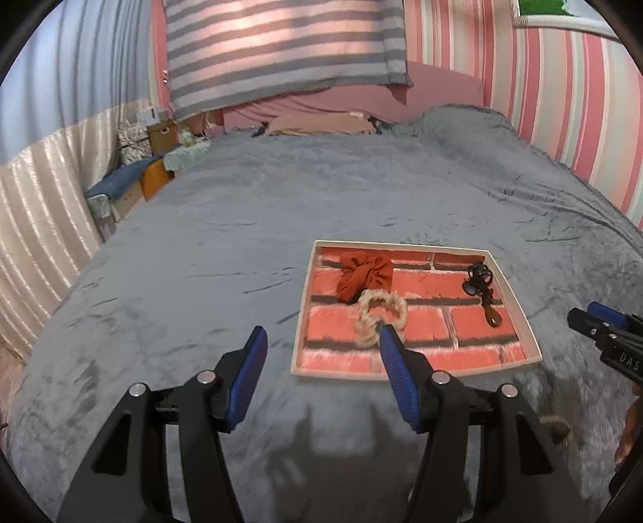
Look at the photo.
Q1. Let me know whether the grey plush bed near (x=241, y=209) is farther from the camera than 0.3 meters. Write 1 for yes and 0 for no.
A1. 1

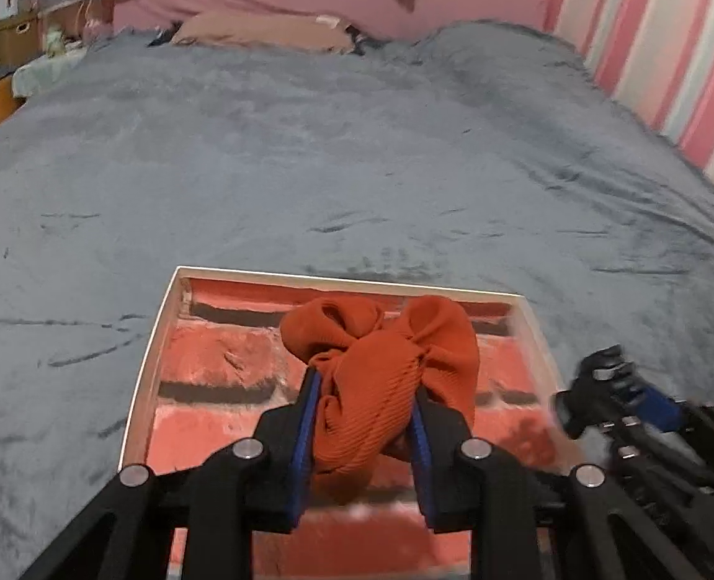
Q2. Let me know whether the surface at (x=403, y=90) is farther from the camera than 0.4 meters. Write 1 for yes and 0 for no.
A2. 1

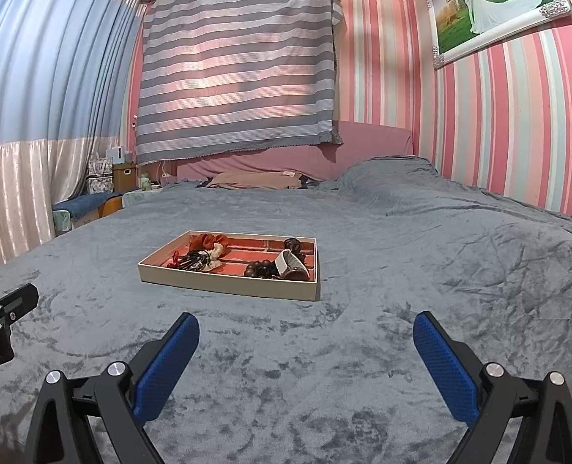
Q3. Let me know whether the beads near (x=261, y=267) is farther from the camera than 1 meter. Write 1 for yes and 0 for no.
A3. 0

